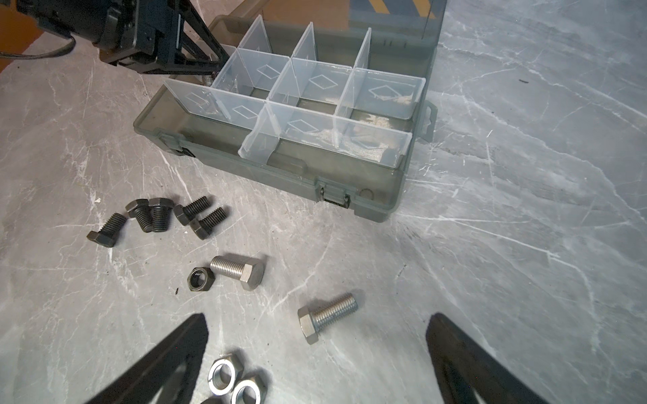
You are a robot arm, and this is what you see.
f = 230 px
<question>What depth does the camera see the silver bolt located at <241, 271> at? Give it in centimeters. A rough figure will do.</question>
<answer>around 21 centimeters</answer>
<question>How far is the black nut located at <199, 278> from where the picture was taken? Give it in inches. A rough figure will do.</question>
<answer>around 9 inches</answer>
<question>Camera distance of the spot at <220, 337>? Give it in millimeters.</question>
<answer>around 207 millimeters</answer>
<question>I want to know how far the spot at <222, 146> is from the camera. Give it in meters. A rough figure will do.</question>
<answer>around 0.29 meters</answer>
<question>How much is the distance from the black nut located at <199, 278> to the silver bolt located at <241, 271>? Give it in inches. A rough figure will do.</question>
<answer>around 2 inches</answer>
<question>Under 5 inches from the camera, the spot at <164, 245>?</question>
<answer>no</answer>
